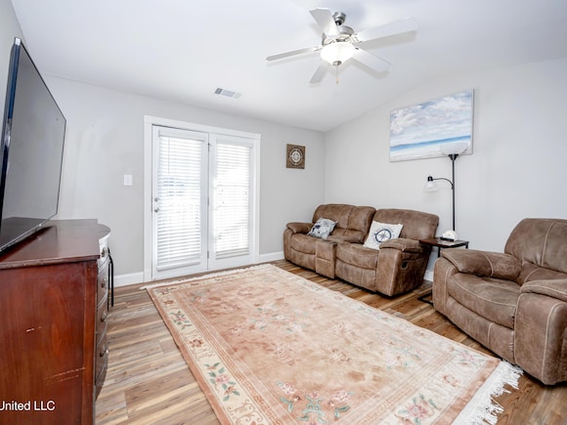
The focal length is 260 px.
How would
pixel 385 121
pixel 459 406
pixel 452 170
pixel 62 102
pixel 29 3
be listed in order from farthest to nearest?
pixel 385 121
pixel 452 170
pixel 62 102
pixel 29 3
pixel 459 406

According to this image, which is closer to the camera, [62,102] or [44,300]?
[44,300]

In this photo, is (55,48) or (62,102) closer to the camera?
(55,48)

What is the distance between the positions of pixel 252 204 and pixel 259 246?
28.1 inches

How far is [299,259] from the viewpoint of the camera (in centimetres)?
412

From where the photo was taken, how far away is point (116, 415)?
1.38 meters

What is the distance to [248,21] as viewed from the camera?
2.23 m

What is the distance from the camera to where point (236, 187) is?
412 cm

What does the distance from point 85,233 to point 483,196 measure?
3.88 metres

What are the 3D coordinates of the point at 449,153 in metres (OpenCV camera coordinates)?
(1.96, -0.69, 3.12)

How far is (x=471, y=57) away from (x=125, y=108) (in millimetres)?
3981

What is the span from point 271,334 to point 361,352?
0.71 m

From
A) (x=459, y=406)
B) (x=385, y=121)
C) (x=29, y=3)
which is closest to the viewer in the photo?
(x=459, y=406)

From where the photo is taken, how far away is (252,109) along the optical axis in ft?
12.8

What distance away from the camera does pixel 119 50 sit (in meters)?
2.46

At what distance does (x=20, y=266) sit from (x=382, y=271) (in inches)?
117

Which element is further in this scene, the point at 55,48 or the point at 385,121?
the point at 385,121

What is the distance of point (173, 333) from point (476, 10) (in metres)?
3.61

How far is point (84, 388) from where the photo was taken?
3.22 ft

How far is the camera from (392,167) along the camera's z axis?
401 cm

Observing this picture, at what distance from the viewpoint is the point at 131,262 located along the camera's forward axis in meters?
3.30

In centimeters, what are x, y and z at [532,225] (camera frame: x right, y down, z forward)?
(235, 12, 251)

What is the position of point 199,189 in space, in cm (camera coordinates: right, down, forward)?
(-120, -34, 377)
